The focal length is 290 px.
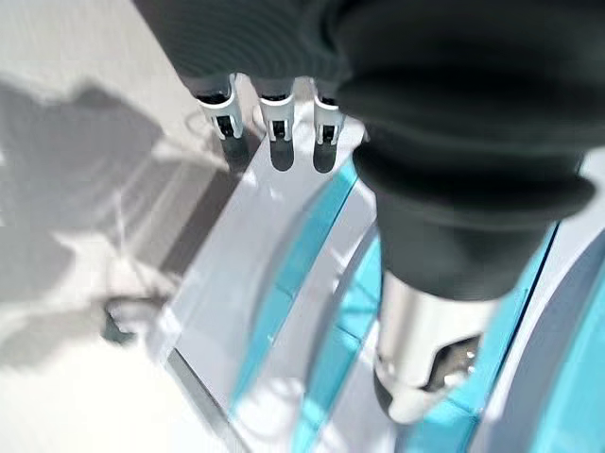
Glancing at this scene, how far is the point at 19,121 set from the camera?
50.0 cm

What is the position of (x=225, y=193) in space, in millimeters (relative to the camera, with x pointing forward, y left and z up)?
(764, 190, 147)

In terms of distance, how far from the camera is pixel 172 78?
2.065 ft

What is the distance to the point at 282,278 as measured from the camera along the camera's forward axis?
1.346 feet

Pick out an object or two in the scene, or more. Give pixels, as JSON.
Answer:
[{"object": "drawer fronts", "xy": [312, 310]}]

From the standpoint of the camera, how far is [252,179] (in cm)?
58.4

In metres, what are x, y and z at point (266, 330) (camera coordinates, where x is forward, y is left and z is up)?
(0.385, 0.042, -0.108)

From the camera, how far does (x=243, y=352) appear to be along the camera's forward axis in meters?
0.394

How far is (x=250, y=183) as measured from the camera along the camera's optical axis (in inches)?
22.90

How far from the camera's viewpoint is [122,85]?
57.8cm

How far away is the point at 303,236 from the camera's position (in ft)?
1.386
